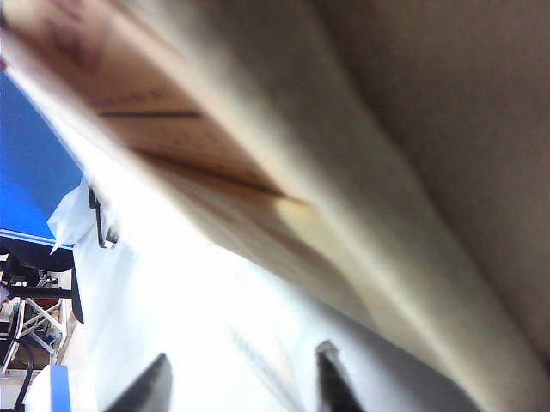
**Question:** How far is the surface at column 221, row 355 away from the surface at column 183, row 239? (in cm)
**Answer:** My estimate is 9.8 centimetres.

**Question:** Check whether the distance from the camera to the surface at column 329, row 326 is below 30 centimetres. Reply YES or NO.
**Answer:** YES

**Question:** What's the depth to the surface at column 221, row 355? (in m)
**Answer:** The surface at column 221, row 355 sits about 0.200 metres away.

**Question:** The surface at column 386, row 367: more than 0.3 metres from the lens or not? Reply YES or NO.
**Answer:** NO

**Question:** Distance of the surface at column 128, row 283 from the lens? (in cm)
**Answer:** It's about 33.7 centimetres away.

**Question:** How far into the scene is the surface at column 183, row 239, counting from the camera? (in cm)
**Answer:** The surface at column 183, row 239 sits about 27.4 centimetres away.

